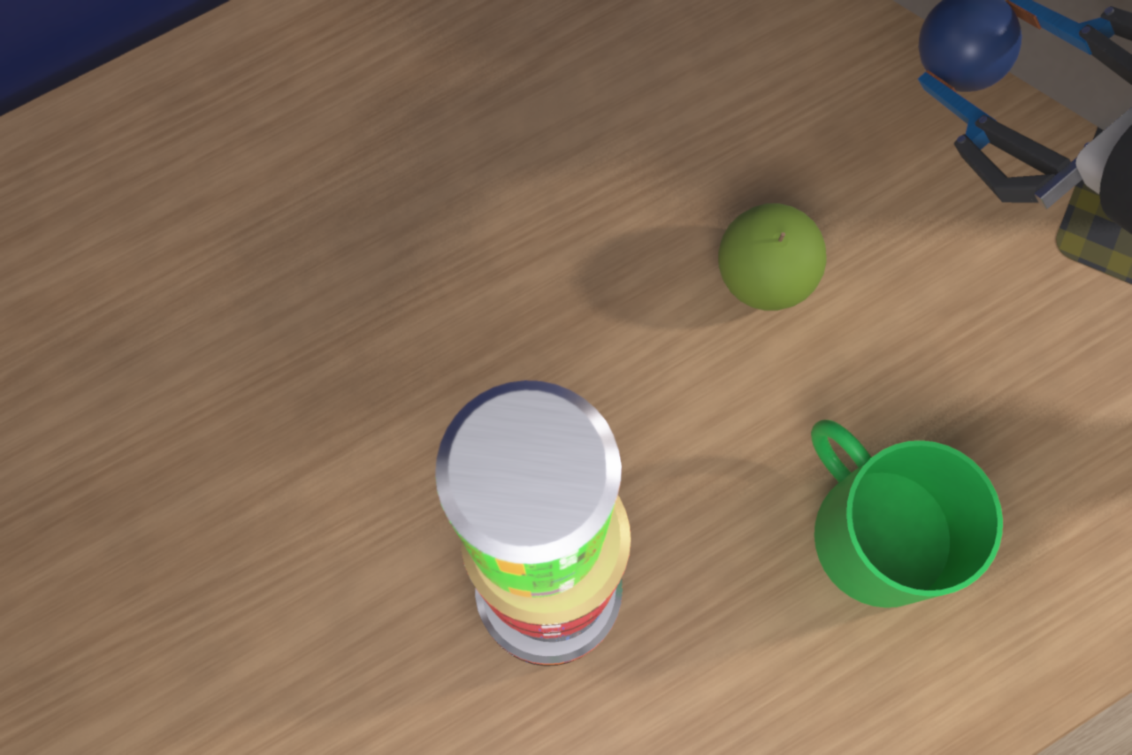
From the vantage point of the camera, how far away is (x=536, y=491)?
1.164 ft

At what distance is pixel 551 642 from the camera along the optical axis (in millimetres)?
715

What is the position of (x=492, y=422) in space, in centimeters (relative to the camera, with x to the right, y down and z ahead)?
(-2.1, 1.3, 36.0)

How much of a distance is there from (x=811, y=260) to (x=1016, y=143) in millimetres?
160

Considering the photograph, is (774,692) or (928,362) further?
(928,362)

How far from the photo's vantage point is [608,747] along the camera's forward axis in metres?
0.768

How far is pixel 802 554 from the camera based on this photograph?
79.8 centimetres

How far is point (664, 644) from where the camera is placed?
2.571ft

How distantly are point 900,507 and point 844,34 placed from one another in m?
0.336

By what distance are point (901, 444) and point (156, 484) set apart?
0.463 m

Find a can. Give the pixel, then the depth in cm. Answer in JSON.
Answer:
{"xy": [530, 484], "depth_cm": 35.5}

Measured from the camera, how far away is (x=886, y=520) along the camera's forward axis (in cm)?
80.0

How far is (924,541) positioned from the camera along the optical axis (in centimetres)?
79.6

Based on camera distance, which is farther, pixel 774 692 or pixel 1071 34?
pixel 774 692

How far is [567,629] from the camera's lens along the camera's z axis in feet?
1.782

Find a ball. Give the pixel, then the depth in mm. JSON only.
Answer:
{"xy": [970, 42], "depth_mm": 700}

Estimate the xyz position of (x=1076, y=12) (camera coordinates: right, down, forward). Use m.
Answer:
(0.320, -0.229, 0.791)

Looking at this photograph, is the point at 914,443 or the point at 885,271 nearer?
the point at 914,443

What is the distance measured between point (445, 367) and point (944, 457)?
0.318 m
